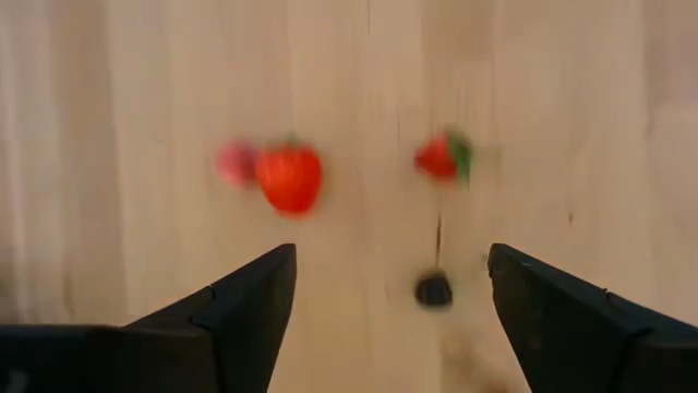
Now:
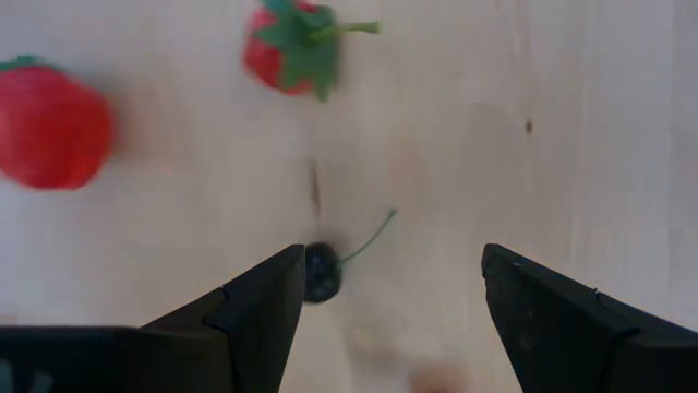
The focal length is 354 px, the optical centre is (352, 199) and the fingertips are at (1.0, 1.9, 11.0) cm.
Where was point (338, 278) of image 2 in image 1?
[450, 296]
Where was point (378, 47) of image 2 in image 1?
[491, 168]
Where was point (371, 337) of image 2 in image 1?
[459, 350]
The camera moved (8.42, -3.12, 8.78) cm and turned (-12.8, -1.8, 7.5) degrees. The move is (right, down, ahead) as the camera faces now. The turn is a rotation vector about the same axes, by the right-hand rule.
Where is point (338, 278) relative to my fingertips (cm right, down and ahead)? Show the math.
Match in image 1: (450, 296)
Lens distortion: small
With the camera's turn undone = (450, 296) rotated by (12.8, 1.8, -7.5) degrees = (465, 201)
Parallax in x = 465 - 338 = 127 px
Pixels from centre = 465 - 352 = 113 px
Depth = (focal length * move right - pixels from centre * move ahead) / parallax = (354 * 8.42 - 113 * 8.78) / 127 = (2980.68 - 992.14) / 127 = 1988.54 / 127 = 15.7 cm
Right of the camera = (x - centre x) * depth / focal length = (338 - 352) * 15.7 / 354 = -0.6 cm
Down from the camera = (y - centre y) * depth / focal length = (278 - 199) * 15.7 / 354 = 3.5 cm
Offset = (right, down, depth) - fingertips = (-0.6, 3.5, 15.7) - (1.0, 1.9, 11.0) = (-1.6, 1.6, 4.7) cm
Would the fingertips close on that exact spot? no
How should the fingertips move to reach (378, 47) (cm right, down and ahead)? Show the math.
Match in image 1: (491, 168)
Lens distortion: small
With the camera's turn undone = (491, 168) rotated by (12.8, 1.8, -7.5) degrees = (501, 64)
Parallax in x = 501 - 378 = 123 px
Pixels from centre = 501 - 352 = 149 px
Depth = (focal length * move right - pixels from centre * move ahead) / parallax = (354 * 8.42 - 149 * 8.78) / 123 = (2980.68 - 1308.22) / 123 = 1672.46 / 123 = 13.6 cm
Right of the camera = (x - centre x) * depth / focal length = (378 - 352) * 13.6 / 354 = 1.0 cm
Down from the camera = (y - centre y) * depth / focal length = (47 - 199) * 13.6 / 354 = -5.8 cm
Offset = (right, down, depth) - fingertips = (1.0, -5.8, 13.6) - (1.0, 1.9, 11.0) = (0.0, -7.7, 2.6) cm
Would the fingertips close on that exact spot? no
